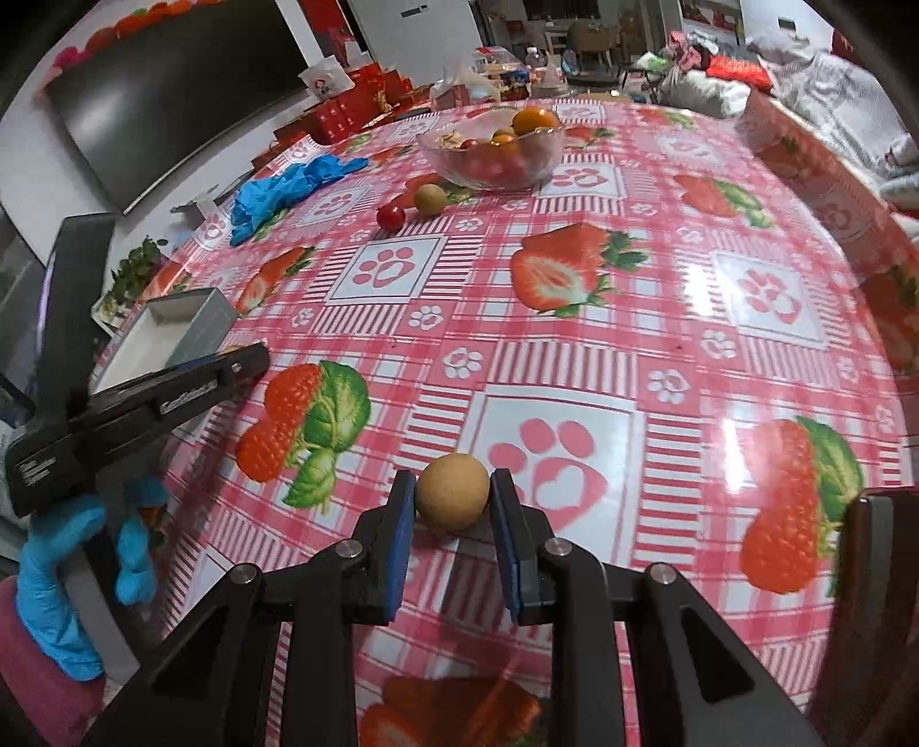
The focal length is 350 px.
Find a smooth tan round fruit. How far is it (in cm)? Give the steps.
Position in the image: (451, 496)
Edge pixels: (448, 531), (456, 452)
Apparent size = √((456 − 448)² + (531 − 452)²) = 79 px
Physical size ≈ 2.6 cm
Distance from the camera = focal length × physical size / apparent size = 350 × 2.6 / 79 = 11.5 cm
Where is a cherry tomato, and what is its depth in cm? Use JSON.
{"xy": [390, 216], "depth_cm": 24.6}
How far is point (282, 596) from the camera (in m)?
0.062
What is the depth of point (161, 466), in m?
0.197
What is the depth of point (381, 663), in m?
0.104
